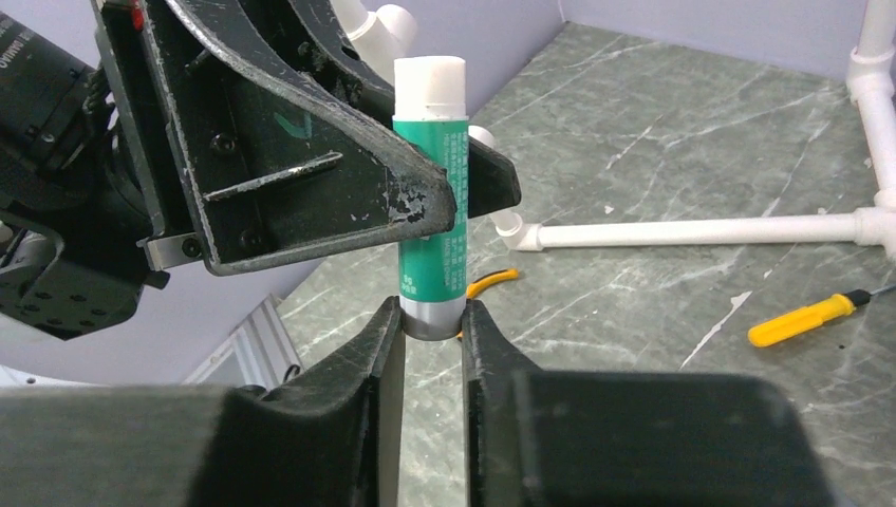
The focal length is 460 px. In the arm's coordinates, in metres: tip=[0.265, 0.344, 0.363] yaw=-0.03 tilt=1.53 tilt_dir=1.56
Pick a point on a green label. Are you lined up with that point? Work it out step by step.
Green label: pixel (430, 256)
Going straight down, the gripper lands at: (438, 308)
Gap right in the picture ≈ 0.015 m
Gap up in the picture ≈ -0.004 m
Picture right, in the arm's axes = (cos(yaw), sin(yaw)) = (cos(-0.03), sin(-0.03)) = (1.000, -0.030)
Picture up, in the arm's axes = (-sin(yaw), cos(yaw)) = (0.030, 1.000)
Move = gap right × picture right + gap up × picture up = 0.015 × (1.000, -0.030) + (-0.004) × (0.030, 1.000) = (0.015, -0.004) m
Goal = tip + move = (0.265, 0.344) + (0.015, -0.004) = (0.280, 0.340) m
Distance to move = √(0.015² + (-0.004)²) = 0.016 m
Lined up (within 0.02 m)? 0.016 < 0.02, so yes
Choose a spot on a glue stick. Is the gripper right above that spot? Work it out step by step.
Glue stick: pixel (430, 120)
Going straight down, the gripper lands at: (438, 308)
Gap right in the picture ≈ 0.029 m
Gap up in the picture ≈ 0.015 m
Picture right, in the arm's axes = (cos(yaw), sin(yaw)) = (cos(-0.03), sin(-0.03)) = (1.000, -0.030)
Picture up, in the arm's axes = (-sin(yaw), cos(yaw)) = (0.030, 1.000)
Move = gap right × picture right + gap up × picture up = 0.029 × (1.000, -0.030) + 0.015 × (0.030, 1.000) = (0.029, 0.014) m
Goal = tip + move = (0.265, 0.344) + (0.029, 0.014) = (0.294, 0.358) m
Distance to move = √(0.029² + 0.014²) = 0.032 m
Lined up (within 0.02 m)? 0.032 ≥ 0.02, so no
